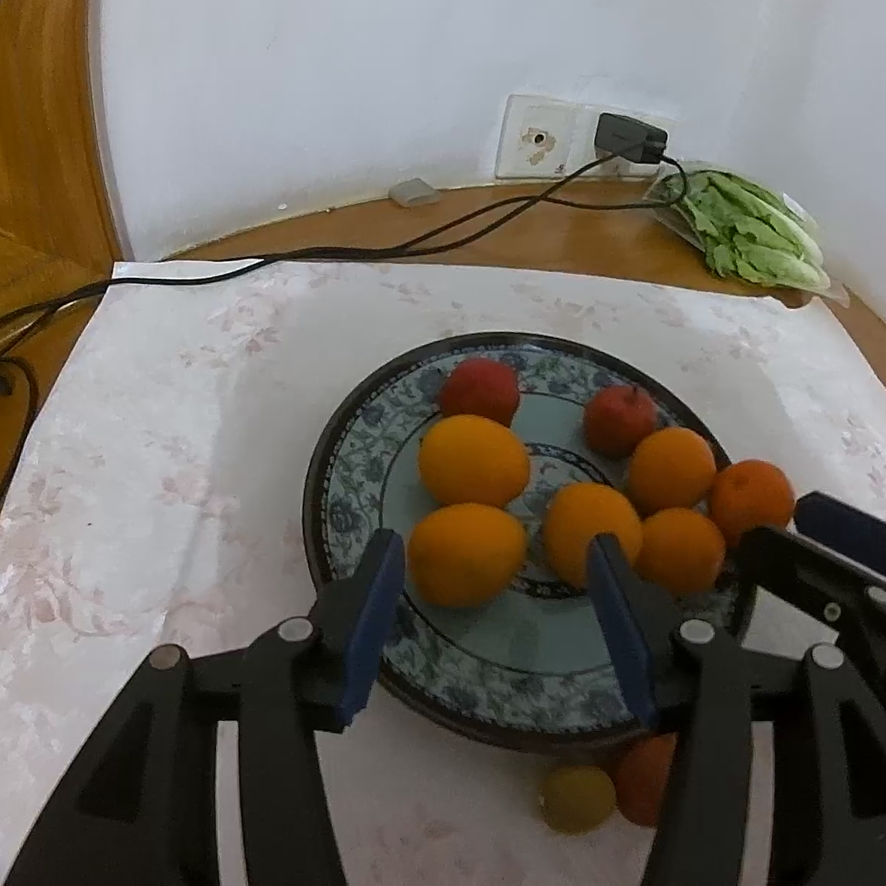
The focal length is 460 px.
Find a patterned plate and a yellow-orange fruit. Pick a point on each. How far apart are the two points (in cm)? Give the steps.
Patterned plate: at (517, 671), depth ≈ 13.1 cm
Yellow-orange fruit: at (471, 461), depth ≈ 14.8 cm
Difference in the image plane ≈ 6.8 cm
Depth difference = 14.8 − 13.1 = 1.7 cm
Total distance = √(difference in the image plane² + depth difference²) = √(6.8² + 1.7²) = 7.0 cm
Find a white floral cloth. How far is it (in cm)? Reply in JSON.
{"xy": [151, 519], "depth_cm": 14.0}
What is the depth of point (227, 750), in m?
0.098
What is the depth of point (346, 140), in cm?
29.2
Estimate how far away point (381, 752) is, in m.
0.110
